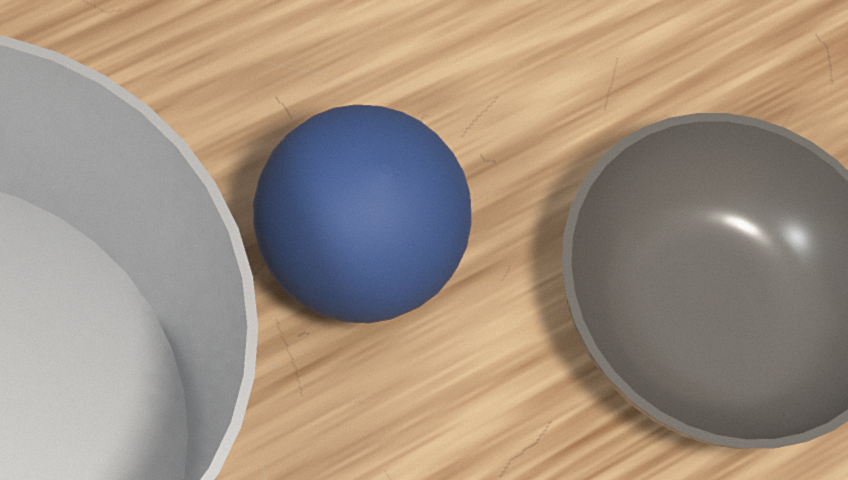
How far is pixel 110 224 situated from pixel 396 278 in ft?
0.29

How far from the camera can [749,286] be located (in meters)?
0.93

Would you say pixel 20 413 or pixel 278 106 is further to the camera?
pixel 278 106

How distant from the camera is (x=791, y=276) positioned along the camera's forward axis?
937 millimetres

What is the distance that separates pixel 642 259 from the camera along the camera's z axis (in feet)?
3.05

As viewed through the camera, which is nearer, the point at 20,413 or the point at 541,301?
the point at 20,413

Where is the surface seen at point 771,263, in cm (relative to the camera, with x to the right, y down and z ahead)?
(11.3, 0.8, 93.8)

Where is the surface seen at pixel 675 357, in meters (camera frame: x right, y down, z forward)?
(0.080, 0.037, 0.917)

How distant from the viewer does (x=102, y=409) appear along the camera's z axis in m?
0.87

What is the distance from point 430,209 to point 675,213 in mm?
114

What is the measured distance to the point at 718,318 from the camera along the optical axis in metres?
0.93

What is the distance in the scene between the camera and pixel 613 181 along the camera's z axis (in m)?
0.92

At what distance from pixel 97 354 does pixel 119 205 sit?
4.9 cm

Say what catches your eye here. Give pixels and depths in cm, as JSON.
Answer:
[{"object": "ball", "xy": [362, 213], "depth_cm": 84.6}]

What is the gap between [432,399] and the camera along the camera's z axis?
89.7cm

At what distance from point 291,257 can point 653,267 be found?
13.4 cm

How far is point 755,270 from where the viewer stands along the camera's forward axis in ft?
3.07
